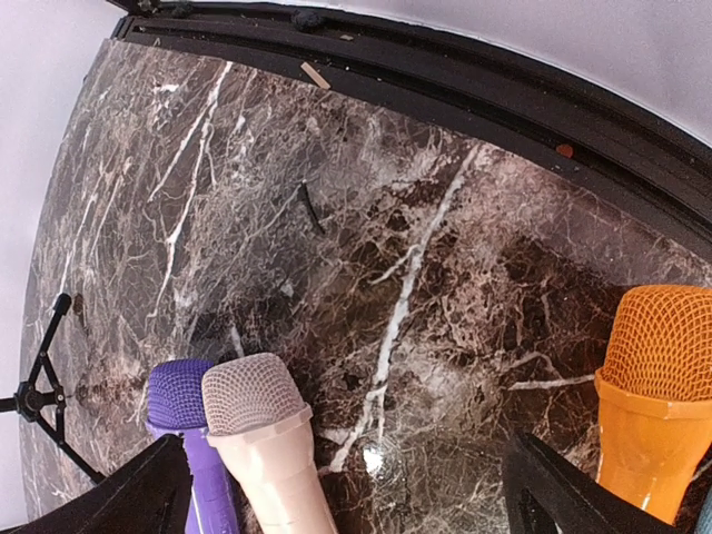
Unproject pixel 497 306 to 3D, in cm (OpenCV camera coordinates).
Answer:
(6.0, 1.5, 14.2)

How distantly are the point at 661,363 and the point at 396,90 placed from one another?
16.4cm

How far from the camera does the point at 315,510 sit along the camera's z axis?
0.154 metres

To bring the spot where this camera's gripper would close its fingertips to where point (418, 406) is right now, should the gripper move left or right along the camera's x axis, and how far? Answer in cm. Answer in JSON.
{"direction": "right", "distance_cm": 3.1}

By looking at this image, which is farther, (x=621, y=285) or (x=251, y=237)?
(x=251, y=237)

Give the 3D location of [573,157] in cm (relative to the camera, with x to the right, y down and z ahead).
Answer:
(9.9, -4.8, 14.1)

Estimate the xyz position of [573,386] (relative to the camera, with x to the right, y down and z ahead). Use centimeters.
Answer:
(8.8, 4.6, 12.5)

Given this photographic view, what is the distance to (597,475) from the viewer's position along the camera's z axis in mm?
115

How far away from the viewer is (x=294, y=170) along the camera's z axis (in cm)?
19.1

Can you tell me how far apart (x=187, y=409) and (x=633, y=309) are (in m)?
0.191

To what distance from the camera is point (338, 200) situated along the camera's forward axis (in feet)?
0.584

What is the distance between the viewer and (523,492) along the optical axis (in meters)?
0.081

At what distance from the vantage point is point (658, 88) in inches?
4.40

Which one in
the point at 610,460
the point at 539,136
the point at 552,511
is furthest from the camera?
the point at 539,136

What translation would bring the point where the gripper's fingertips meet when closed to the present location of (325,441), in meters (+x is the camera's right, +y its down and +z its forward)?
(-0.010, 0.034, 0.082)

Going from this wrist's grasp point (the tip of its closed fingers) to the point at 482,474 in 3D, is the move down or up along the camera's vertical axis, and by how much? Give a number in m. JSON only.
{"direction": "down", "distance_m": 0.036}

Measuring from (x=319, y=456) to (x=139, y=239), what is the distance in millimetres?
201

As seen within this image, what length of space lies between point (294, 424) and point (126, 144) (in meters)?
0.274

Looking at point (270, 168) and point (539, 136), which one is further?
point (270, 168)

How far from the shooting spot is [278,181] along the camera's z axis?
0.196 m

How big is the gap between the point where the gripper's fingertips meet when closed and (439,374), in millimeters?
70

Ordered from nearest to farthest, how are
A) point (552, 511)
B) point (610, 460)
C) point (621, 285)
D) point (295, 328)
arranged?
point (552, 511), point (610, 460), point (621, 285), point (295, 328)

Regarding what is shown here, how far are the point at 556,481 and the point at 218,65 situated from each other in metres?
0.282

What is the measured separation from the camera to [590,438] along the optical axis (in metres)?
0.119

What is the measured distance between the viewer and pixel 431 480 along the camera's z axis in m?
0.149

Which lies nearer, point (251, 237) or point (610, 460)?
point (610, 460)

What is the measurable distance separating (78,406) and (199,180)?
11.59 inches
